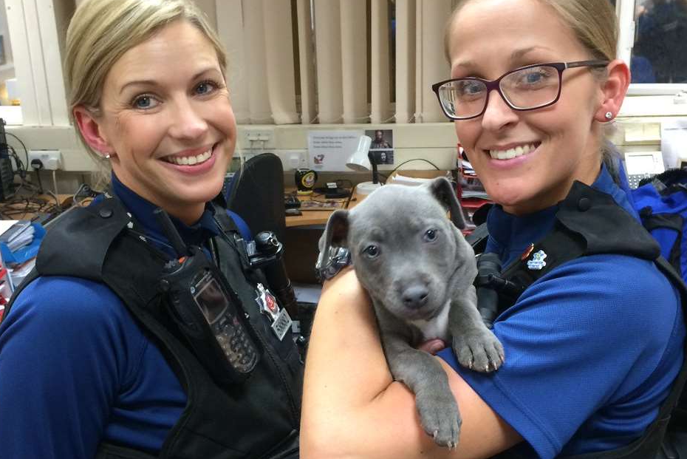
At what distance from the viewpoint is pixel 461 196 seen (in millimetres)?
2835

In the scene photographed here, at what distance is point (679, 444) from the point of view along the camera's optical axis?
2.51 meters

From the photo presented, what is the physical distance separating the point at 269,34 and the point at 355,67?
0.56 meters

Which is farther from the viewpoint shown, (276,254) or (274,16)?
(274,16)

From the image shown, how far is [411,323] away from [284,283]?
0.72m

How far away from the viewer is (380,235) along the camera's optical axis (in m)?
0.99

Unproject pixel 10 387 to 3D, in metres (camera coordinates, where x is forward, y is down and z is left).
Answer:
(0.86, 0.25, 0.52)

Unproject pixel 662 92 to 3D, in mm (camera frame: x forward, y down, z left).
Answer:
(3397, -886, -2055)

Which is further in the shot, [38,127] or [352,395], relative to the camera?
[38,127]

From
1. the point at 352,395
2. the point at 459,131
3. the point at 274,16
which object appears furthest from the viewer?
the point at 274,16

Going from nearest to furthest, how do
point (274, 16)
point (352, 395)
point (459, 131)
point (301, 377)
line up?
1. point (352, 395)
2. point (459, 131)
3. point (301, 377)
4. point (274, 16)

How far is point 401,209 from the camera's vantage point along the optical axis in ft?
3.29

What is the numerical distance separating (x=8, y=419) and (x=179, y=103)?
63 cm

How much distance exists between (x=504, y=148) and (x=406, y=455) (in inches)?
21.0

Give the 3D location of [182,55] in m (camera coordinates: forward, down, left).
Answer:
(1.07, -0.35, 0.32)

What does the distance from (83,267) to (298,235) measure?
2.80 metres

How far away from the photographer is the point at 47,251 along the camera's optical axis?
91 cm

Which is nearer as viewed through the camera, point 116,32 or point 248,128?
point 116,32

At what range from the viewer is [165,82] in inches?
41.5

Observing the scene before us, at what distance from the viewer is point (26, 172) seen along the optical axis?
3.49 metres

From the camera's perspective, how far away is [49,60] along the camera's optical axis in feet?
11.1

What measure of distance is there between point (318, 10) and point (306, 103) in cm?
55

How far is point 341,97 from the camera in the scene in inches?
132
